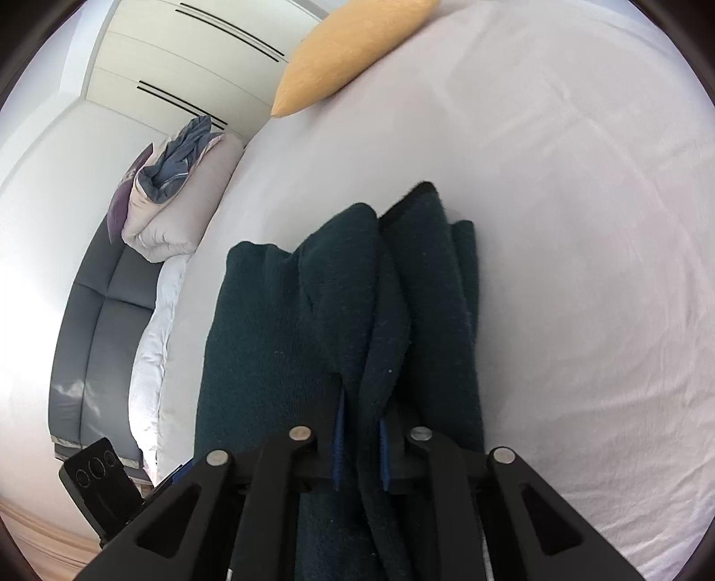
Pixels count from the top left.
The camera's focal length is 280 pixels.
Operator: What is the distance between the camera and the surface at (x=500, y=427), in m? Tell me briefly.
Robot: Seen from the camera, the surface at (x=500, y=427) lies at a depth of 0.10 meters.
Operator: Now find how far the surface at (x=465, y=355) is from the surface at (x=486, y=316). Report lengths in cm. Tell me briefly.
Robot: Measured in 3D, the distance from the surface at (x=486, y=316) to the surface at (x=465, y=355) is 3 centimeters.
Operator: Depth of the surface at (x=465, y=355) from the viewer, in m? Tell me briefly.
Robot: From where the picture was taken, the surface at (x=465, y=355) is about 0.11 meters away.
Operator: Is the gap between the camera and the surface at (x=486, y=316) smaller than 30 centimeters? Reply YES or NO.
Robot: YES
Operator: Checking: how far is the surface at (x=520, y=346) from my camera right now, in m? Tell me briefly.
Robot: Along the camera's viewing axis, the surface at (x=520, y=346) is 0.11 meters out.
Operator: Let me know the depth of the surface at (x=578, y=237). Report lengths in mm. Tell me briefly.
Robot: The surface at (x=578, y=237) is at a depth of 97 millimeters.
